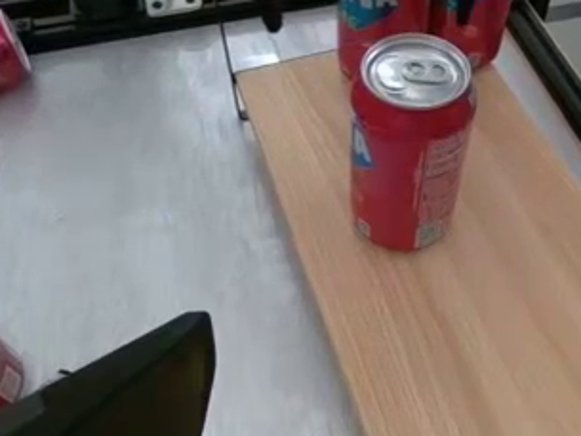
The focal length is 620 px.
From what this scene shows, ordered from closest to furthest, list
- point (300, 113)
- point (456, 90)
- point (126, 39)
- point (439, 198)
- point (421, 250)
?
point (456, 90) → point (439, 198) → point (421, 250) → point (300, 113) → point (126, 39)

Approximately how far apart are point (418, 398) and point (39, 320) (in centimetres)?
26.0

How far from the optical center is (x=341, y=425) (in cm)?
36.9

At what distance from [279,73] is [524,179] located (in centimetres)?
20.8

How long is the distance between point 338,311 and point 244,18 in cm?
35.1

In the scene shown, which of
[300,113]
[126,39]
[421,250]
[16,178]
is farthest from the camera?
[126,39]

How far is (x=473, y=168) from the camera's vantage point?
421mm

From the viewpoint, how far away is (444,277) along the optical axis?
37.4 cm

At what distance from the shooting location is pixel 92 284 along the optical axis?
44.7 centimetres

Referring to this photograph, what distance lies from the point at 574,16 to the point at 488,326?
6.012 feet

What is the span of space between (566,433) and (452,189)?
147 millimetres

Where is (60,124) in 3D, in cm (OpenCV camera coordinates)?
(-18.8, -7.7, 54.3)

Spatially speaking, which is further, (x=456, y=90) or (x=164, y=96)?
(x=164, y=96)

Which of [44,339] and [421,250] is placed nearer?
[421,250]

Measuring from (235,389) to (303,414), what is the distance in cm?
4.7

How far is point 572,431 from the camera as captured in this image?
1.011 ft

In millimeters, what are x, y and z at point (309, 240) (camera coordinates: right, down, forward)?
(14, 15, 401)

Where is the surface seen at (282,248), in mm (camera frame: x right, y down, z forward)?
(-4, 22, 450)

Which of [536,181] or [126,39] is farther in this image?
[126,39]

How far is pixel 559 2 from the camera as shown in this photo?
6.237 ft

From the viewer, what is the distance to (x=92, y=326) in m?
0.43

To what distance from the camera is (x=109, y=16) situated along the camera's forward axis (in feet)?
1.95

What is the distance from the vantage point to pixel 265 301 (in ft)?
1.40
